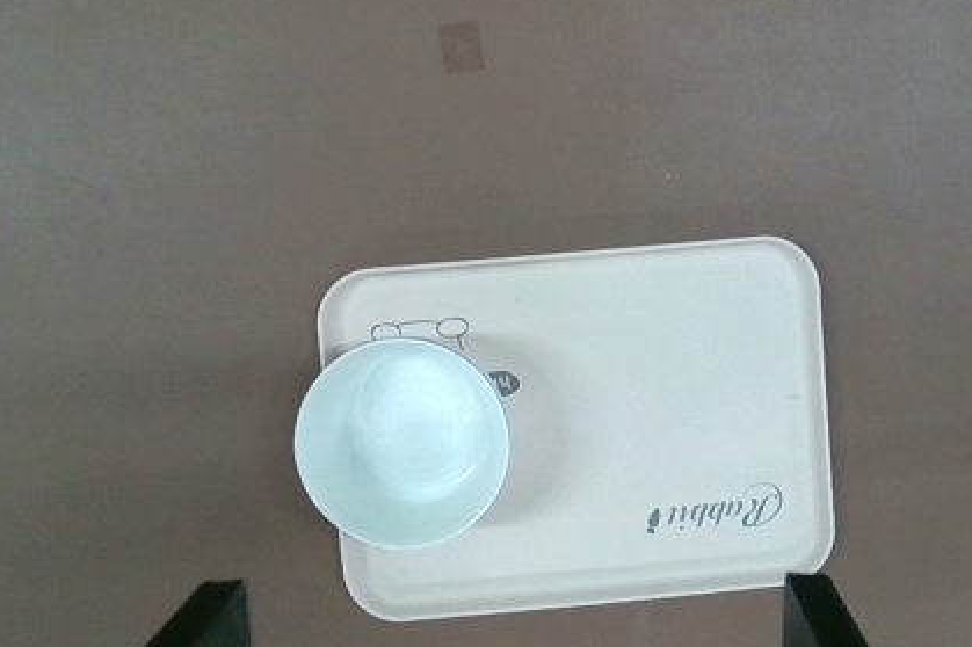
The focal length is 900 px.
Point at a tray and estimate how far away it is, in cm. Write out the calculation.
Position in the image: (655, 372)
Edges: (564, 253), (593, 602)
Size in the image = √((593 − 564)² + (602 − 253)²) = 350 px
True size ≈ 22.1 cm
Depth = focal length × true size / size in the image = 900 × 22.1 / 350 = 56.8 cm
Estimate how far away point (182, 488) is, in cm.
55.5
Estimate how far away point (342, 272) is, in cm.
55.0
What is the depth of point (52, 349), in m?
0.548
